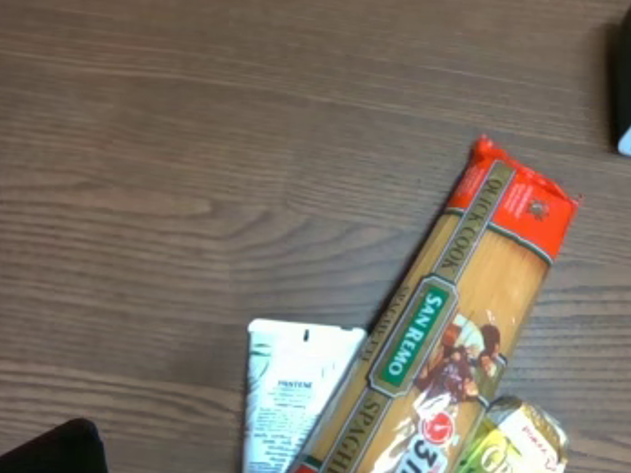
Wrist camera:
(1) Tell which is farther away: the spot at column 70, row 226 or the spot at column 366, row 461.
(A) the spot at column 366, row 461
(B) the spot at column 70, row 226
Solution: (B)
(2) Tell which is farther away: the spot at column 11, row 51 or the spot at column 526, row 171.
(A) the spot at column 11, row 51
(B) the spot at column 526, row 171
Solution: (A)
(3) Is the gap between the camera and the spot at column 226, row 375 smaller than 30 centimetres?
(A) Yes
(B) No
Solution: (B)
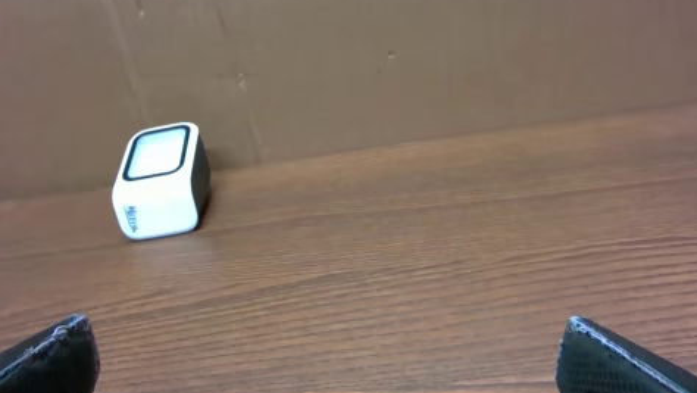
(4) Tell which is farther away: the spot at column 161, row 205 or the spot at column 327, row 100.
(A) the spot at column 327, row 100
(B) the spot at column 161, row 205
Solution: (A)
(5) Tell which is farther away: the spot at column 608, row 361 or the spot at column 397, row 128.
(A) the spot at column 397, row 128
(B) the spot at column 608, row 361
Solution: (A)
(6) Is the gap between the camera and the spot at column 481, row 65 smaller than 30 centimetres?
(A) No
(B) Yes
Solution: (A)
